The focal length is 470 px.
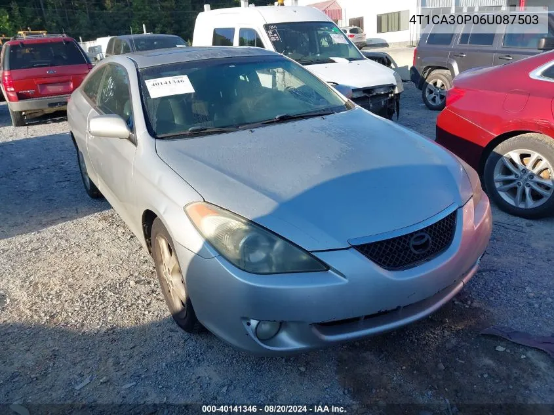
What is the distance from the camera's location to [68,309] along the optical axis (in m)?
3.23

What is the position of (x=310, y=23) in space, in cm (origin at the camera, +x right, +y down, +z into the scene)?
(59, -322, 823)

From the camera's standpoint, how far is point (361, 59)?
7977 millimetres

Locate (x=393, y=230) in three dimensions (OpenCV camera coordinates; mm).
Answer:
(552, 109, 2232)

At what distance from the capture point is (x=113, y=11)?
47906mm

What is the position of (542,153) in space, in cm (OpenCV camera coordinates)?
(222, -45, 392)

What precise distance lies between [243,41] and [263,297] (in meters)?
6.87

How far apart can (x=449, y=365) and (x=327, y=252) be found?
39.0 inches

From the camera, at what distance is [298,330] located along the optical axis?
220 cm

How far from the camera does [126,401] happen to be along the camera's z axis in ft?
7.89

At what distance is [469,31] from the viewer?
28.0 feet

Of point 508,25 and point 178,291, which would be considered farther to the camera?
point 508,25

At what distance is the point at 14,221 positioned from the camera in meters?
4.86

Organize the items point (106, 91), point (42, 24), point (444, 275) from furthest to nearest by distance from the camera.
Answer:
point (42, 24), point (106, 91), point (444, 275)

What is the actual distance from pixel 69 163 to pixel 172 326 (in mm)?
4815

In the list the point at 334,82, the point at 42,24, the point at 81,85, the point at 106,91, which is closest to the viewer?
the point at 106,91

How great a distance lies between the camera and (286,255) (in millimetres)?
2180

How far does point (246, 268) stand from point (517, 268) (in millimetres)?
2210

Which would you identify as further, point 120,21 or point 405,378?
point 120,21

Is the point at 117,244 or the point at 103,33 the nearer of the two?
the point at 117,244

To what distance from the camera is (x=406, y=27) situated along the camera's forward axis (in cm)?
2977

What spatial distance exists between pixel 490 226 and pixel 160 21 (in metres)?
51.8

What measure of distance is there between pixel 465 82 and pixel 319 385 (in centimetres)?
344
